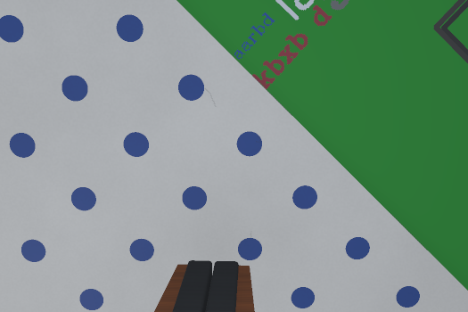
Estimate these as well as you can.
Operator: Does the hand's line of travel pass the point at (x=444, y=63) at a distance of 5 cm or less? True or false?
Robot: False.
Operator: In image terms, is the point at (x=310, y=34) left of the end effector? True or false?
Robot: False.
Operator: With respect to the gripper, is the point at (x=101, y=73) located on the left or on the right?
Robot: Left.
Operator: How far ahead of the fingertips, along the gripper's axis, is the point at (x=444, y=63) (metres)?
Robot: Roughly 0.017 m.
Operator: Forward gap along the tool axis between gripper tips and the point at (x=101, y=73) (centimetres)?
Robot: Roughly 1.4 cm.
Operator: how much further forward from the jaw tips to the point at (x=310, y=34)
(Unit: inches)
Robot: Roughly 0.6 in.
